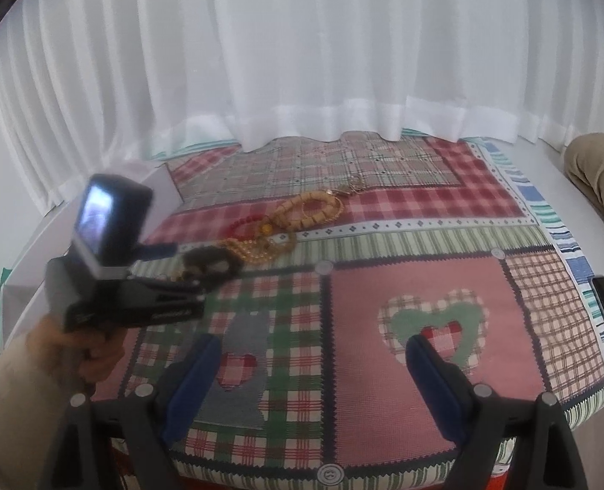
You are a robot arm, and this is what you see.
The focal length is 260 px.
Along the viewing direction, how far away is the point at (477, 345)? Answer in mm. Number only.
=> 214
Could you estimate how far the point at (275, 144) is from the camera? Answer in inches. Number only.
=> 24.1
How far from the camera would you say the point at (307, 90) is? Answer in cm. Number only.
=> 52.5
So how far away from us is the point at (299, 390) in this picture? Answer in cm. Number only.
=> 22.1
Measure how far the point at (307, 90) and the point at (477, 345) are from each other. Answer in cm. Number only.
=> 57.9
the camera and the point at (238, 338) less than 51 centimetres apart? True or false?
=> true
